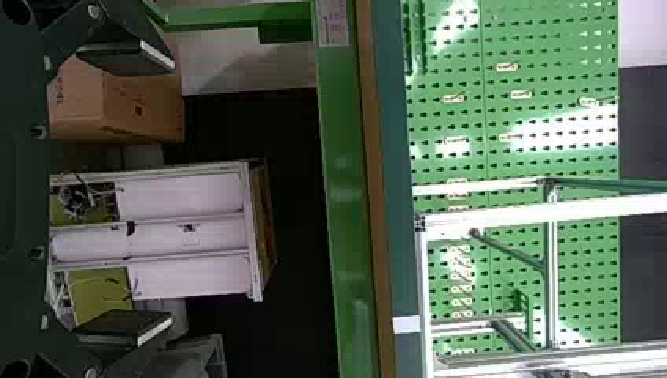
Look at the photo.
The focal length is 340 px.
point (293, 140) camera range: 126.3 cm
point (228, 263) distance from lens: 87.7 cm
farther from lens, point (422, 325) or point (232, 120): point (232, 120)
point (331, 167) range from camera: 47.6 cm
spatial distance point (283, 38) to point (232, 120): 34.7 cm
